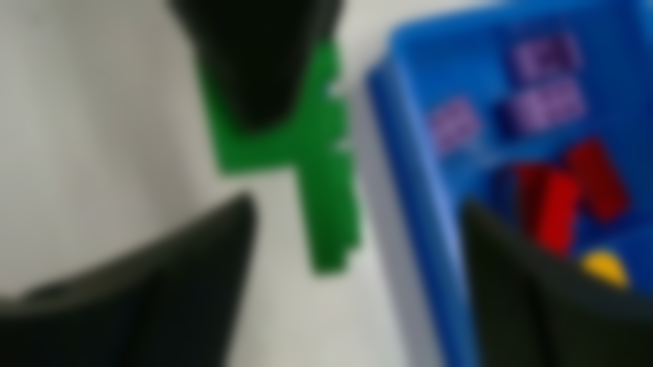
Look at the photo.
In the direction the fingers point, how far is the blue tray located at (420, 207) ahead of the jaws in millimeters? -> Approx. 100 mm.
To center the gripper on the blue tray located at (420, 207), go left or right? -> Right.
